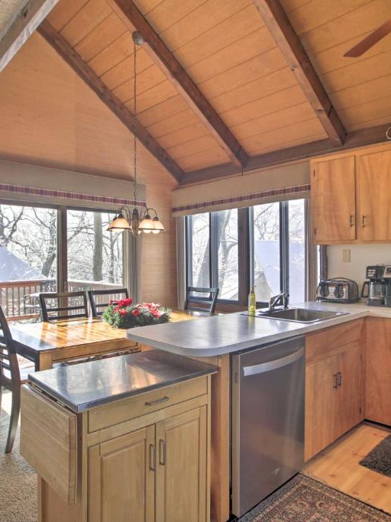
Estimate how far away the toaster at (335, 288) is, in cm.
349.0
